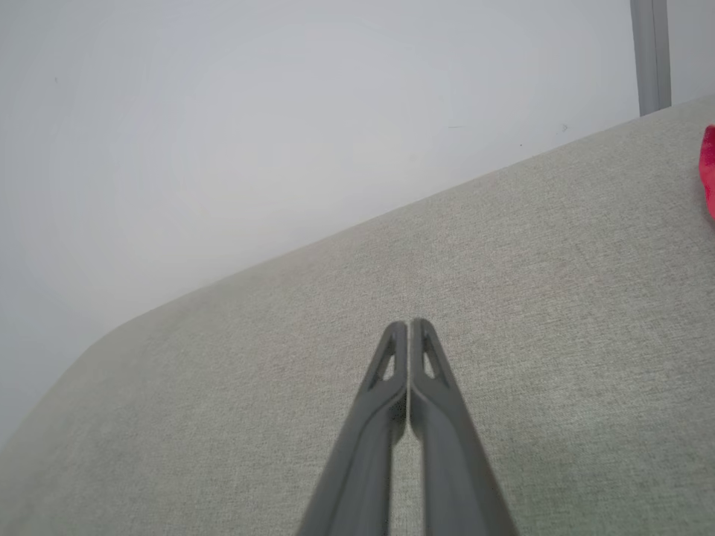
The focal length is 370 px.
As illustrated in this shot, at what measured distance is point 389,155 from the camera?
58.3cm

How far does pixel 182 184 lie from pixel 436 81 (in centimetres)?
42.5

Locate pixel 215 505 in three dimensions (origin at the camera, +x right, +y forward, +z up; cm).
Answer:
(-8.9, 23.9, -15.0)

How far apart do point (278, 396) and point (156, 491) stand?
0.110 metres

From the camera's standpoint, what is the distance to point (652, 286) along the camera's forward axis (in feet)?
0.607

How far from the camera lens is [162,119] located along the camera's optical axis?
0.562 meters

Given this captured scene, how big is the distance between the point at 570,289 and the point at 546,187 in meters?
0.138

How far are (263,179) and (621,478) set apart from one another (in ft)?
1.946

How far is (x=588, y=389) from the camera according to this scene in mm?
166

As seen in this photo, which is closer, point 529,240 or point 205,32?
point 529,240

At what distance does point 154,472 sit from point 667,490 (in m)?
0.329

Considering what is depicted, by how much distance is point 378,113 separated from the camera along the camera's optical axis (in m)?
0.550

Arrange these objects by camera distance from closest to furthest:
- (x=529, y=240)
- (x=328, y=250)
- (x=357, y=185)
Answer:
(x=529, y=240), (x=328, y=250), (x=357, y=185)

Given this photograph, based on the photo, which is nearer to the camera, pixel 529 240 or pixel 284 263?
pixel 529 240

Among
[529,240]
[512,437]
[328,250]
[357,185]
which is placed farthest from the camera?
[357,185]

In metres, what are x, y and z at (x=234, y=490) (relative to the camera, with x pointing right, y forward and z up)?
(-0.077, 0.239, -0.141)

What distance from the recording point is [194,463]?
0.276 metres

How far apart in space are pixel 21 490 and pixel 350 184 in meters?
0.549

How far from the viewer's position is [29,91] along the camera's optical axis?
0.546 metres

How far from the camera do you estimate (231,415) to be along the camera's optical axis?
0.291 meters

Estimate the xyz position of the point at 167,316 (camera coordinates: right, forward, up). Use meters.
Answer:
(-0.274, 0.563, -0.070)

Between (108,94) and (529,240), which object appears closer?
(529,240)

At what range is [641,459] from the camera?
13.7 centimetres
